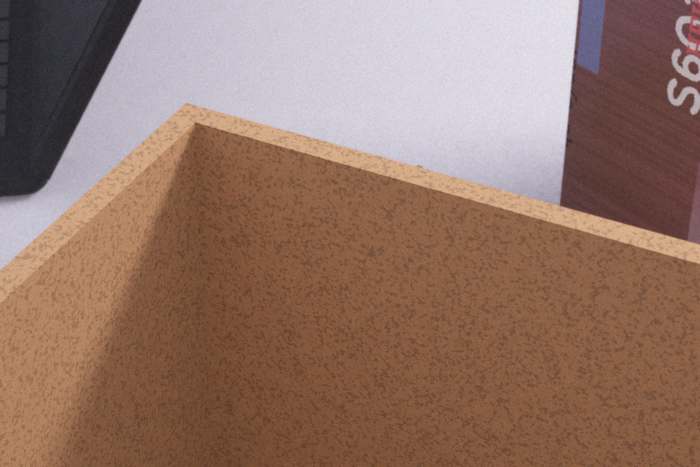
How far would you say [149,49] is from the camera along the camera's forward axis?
0.731m

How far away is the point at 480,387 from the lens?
0.367 metres

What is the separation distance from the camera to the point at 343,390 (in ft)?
1.272

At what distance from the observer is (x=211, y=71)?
71.7cm

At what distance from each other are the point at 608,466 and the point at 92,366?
11.1cm

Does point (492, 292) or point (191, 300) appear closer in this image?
point (492, 292)

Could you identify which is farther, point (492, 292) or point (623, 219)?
point (623, 219)

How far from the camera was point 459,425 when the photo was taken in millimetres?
377

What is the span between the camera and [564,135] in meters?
0.677

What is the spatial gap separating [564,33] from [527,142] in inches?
3.58

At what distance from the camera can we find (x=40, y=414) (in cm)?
33.8

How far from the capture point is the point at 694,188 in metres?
0.523

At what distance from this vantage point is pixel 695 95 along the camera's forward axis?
1.665ft

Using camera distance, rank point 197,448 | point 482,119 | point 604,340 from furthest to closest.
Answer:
point 482,119 > point 197,448 > point 604,340

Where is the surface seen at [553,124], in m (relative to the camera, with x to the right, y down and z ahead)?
(0.082, -0.044, 0.684)

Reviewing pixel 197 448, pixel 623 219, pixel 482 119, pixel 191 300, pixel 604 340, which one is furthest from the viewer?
pixel 482 119

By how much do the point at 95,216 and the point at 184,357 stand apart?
0.064m

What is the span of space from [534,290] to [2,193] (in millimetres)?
337

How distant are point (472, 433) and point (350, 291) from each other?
4.2 cm

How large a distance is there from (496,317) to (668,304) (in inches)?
1.53

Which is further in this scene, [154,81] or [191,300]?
[154,81]

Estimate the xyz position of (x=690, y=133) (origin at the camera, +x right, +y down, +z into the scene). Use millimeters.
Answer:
(103, -30, 515)

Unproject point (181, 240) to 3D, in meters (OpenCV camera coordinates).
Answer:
(-0.037, 0.002, 0.373)
